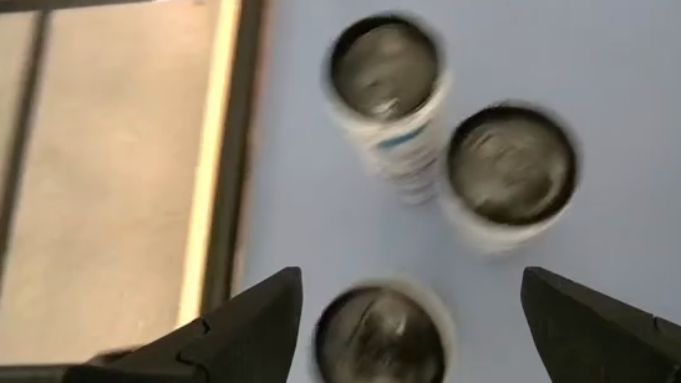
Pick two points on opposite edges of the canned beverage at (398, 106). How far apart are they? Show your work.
Physical span ≈ 4.8 cm
Edge pixels: (330, 100), (438, 111)
Apparent span = √((438 - 330)² + (111 - 100)²) = 109 px
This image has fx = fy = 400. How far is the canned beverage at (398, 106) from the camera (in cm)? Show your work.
Depth = focal length × physical span / apparent span = 400 × 4.8 / 109 = 17.6 cm
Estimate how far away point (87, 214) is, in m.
1.36
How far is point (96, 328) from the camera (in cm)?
127.2
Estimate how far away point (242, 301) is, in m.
0.08
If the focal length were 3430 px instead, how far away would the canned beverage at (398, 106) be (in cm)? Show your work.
Depth = focal length × physical span / apparent span = 3430 × 4.8 / 109 = 151.0 cm
